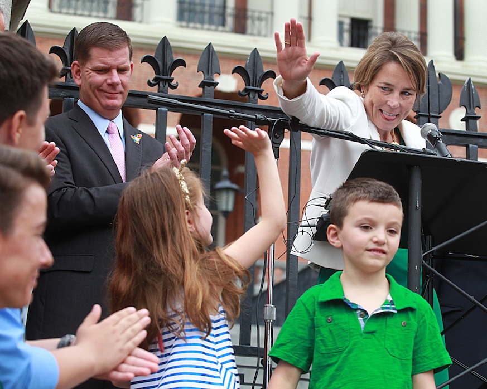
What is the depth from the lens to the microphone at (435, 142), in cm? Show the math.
Opposite edges: (426, 122), (447, 157)
Physical size across the line of sight ≈ 16.1 cm
Apparent size = √((447 − 426)² + (157 − 122)²) = 41 px
Focal length ≈ 720 px
Distance = focal length × physical size / apparent size = 720 × 16.1 / 41 = 282.7 cm
